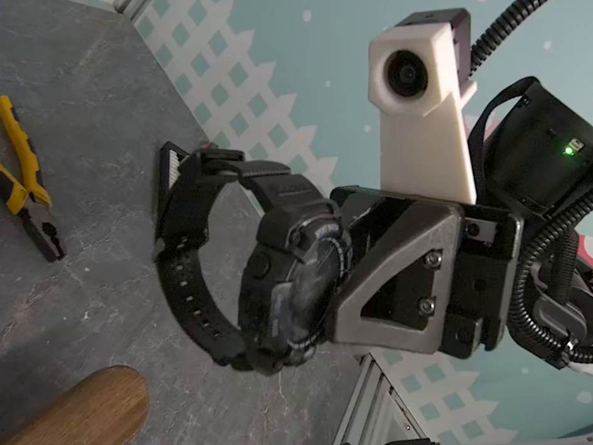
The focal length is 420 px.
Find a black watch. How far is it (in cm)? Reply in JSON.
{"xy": [299, 263], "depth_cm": 13.8}
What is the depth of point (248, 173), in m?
0.15
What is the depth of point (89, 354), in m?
0.38
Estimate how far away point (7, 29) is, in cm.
49.7
